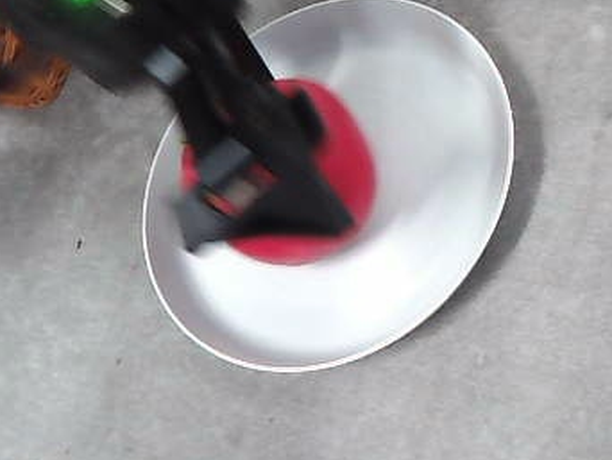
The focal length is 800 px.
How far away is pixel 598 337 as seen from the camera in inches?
11.90

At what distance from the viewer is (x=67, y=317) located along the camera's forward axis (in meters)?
0.43

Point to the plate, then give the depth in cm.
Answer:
(437, 104), 37.0 cm

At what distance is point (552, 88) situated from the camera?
1.155ft

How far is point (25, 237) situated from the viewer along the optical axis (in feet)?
1.53

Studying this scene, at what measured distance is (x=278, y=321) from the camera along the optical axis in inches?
14.39

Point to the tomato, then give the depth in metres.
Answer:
(339, 165), 0.341 metres

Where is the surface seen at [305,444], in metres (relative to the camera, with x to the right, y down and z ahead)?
(-0.001, 0.092, 0.340)

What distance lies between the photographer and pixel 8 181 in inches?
19.38

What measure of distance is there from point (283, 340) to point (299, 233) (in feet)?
0.17

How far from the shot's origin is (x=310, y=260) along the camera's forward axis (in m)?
0.36

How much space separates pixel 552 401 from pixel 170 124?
23.6 cm

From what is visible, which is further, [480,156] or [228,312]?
[228,312]

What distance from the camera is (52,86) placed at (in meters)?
0.49

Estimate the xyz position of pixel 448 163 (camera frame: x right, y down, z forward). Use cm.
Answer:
(6.3, -2.9, 35.6)

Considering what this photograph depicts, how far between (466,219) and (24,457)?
0.25 metres

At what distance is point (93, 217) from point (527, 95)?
0.780ft

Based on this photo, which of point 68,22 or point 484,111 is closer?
point 68,22

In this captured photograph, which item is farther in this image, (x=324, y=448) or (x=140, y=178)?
(x=140, y=178)
